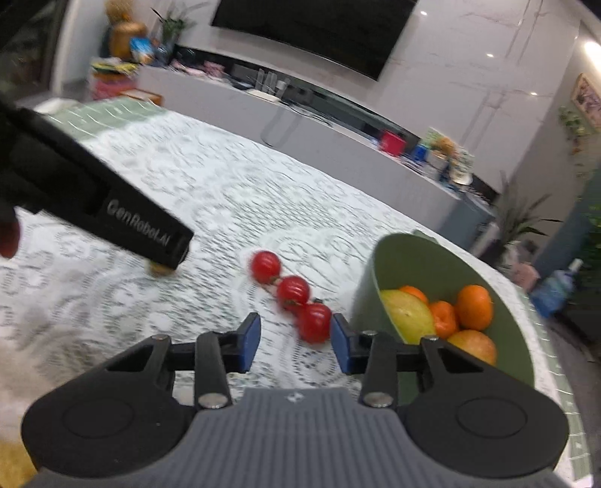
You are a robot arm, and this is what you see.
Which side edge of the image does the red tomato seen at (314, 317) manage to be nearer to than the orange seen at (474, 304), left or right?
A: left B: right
A

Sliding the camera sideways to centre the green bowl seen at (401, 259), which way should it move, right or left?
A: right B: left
A

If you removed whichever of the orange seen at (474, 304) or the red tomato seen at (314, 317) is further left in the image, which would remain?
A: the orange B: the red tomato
A

